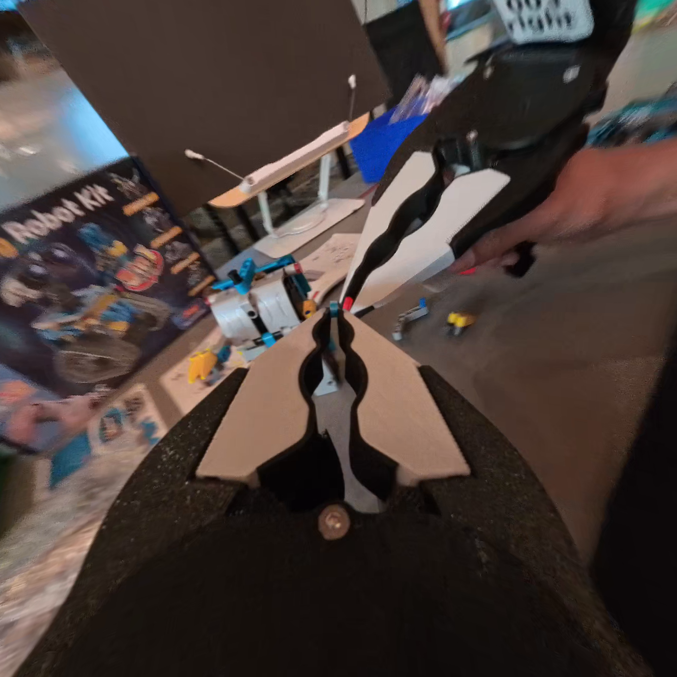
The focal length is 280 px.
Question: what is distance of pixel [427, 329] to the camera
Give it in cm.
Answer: ~26.7cm

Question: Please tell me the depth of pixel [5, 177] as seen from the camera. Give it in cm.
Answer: ~265.5cm

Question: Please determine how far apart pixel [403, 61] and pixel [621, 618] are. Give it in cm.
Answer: ~198.0cm

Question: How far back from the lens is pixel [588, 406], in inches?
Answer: ~6.8in

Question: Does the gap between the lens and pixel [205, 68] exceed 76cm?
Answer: No

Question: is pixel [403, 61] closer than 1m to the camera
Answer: No

